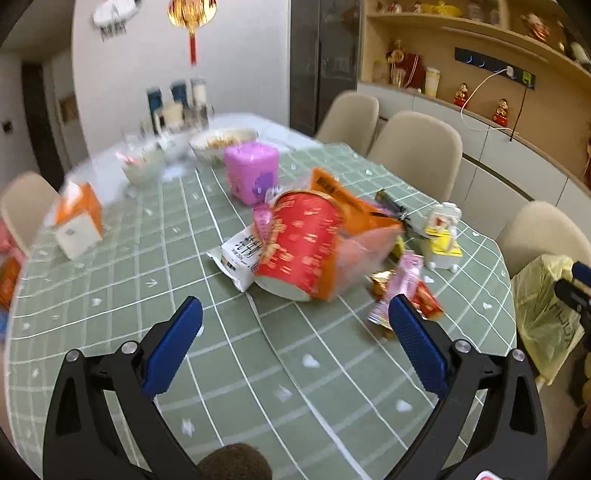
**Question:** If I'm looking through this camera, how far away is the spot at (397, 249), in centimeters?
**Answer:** 30.9 centimeters.

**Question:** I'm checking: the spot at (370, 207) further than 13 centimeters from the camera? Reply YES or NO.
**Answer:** YES.

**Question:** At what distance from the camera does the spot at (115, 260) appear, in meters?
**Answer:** 0.288 meters.

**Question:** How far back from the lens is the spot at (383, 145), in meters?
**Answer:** 0.924 meters.

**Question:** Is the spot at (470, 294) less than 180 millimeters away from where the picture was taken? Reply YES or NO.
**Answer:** NO.

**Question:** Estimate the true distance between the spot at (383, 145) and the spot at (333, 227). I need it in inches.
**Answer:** 35.5 inches.

